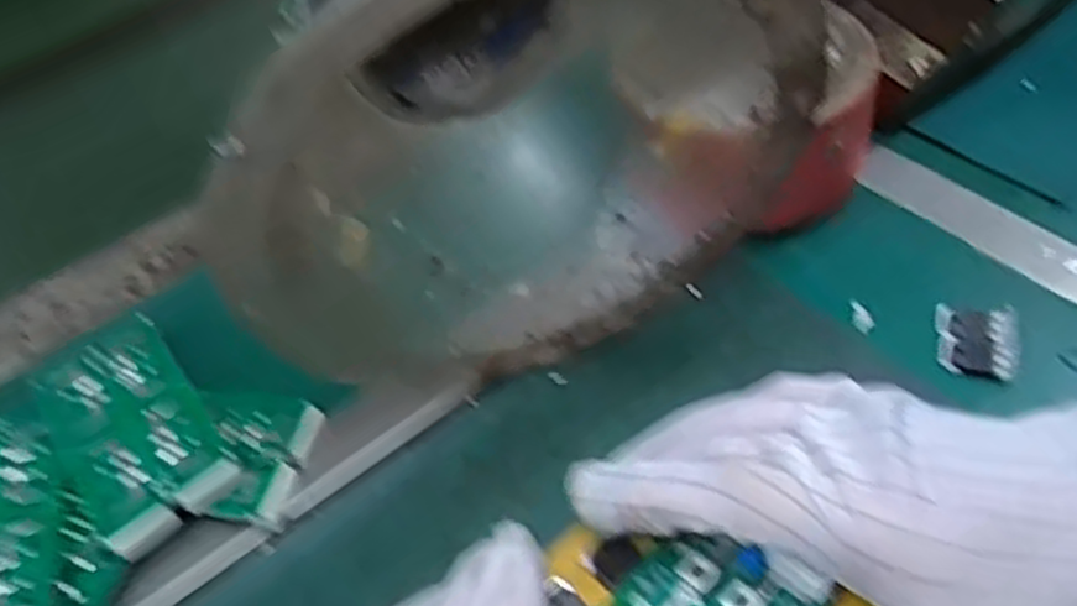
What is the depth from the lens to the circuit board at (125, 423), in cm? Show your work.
Edges: (78, 351), (175, 530)
Real span parallel to the image plane ≈ 8.5 cm
Span in pixels = √((175 - 78)² + (530 - 351)²) = 204 px
Focal length ≈ 900 px
Distance from the camera = focal length · real span / span in pixels = 900 · 8.5 / 204 = 37.5 cm
